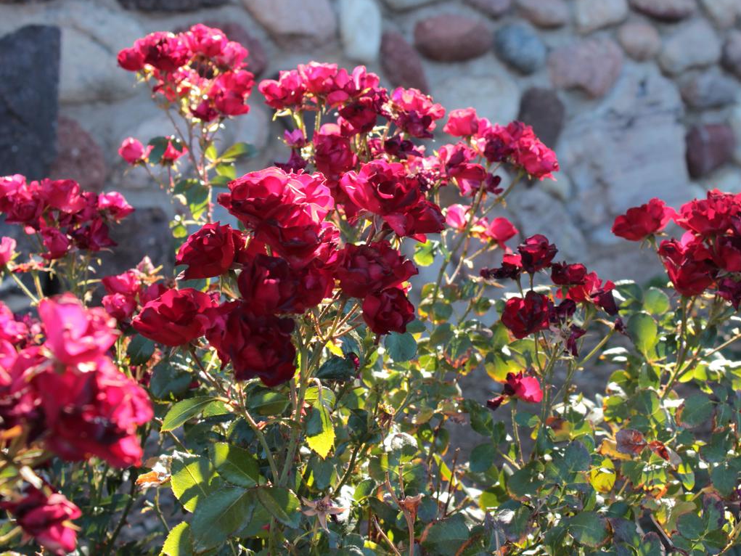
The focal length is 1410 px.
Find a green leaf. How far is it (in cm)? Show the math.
Location: (220, 517)
Edges: (193, 542), (248, 491)
Span in pixels = √((248 − 193)² + (542 − 491)²) = 75 px
Real span ≈ 5.3 cm
Distance from the camera = focal length × real span / span in pixels = 1410 × 5.3 / 75 = 99.6 cm
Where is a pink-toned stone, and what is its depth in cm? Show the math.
Location: (452, 37)
Edges: (414, 36), (492, 39)
Span in pixels = √((492 − 414)² + (39 − 36)²) = 78 px
Real span ≈ 11.5 cm
Distance from the camera = focal length × real span / span in pixels = 1410 × 11.5 / 78 = 207.9 cm
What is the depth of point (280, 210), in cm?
92.5
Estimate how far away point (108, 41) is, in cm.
168.9
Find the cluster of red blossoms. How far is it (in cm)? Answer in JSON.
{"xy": [736, 253], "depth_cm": 113.7}
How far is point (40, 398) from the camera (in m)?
0.790
